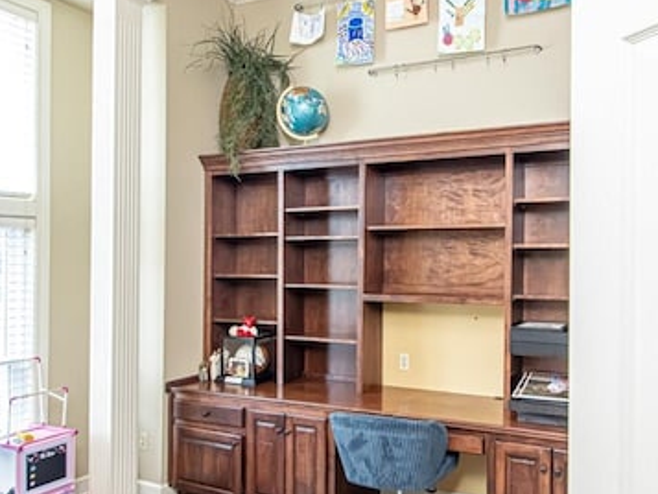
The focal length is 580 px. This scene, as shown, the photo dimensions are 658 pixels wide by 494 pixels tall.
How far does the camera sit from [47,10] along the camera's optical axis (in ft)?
12.8

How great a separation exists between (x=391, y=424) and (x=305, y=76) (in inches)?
98.5

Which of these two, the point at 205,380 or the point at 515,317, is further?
the point at 205,380

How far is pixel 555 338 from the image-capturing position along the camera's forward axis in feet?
9.01

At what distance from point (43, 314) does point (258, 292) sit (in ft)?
4.23

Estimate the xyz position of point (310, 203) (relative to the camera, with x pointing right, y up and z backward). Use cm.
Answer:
(-10, 28, -394)

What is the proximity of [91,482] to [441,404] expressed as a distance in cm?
206

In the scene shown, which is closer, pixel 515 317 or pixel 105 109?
pixel 515 317

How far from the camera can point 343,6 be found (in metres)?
3.89

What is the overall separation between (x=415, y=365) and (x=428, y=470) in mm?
1049

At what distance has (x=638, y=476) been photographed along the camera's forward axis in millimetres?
741

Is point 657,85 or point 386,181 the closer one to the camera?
point 657,85

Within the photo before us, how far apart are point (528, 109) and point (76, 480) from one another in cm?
366

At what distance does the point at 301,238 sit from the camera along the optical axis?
367 centimetres

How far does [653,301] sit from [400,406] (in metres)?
2.52

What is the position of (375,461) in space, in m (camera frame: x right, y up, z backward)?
(0.22, -1.00, -2.64)

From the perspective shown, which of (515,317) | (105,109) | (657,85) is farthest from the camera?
(105,109)

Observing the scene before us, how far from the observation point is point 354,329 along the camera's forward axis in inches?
148

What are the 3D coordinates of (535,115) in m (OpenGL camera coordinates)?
(1.19, 0.76, -3.21)

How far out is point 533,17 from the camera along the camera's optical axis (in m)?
3.23

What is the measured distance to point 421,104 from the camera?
362 cm

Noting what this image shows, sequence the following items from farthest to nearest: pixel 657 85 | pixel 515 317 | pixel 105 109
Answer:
pixel 105 109, pixel 515 317, pixel 657 85

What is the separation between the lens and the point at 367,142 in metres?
3.43
